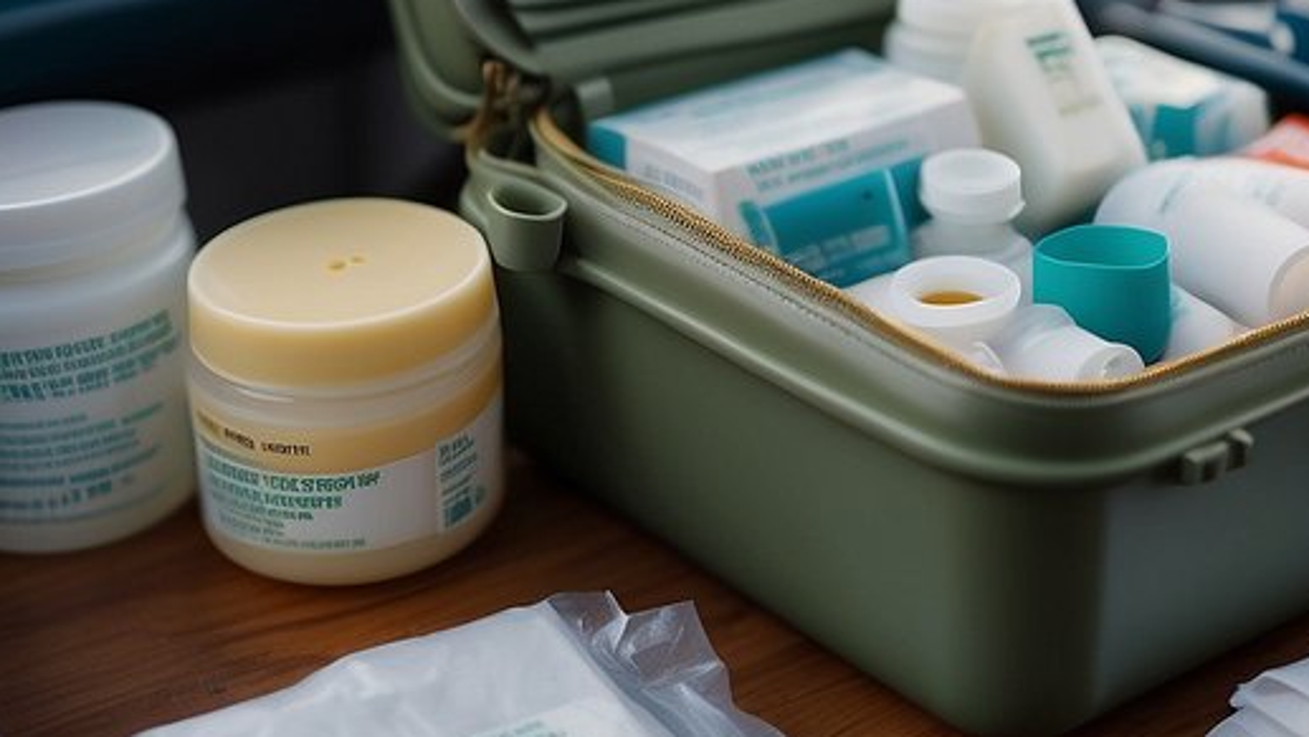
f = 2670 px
The white pill bottle with green label near (44,320) — depth?
0.564 m
Which is nearer to the camera, would you say: the point at (1274,259) or the point at (788,24)?
the point at (1274,259)
Estimate how far from the lens the point at (558,72) is.
0.623 m
Where along the depth axis is the point at (365,393), counting from the camera?
0.559 m
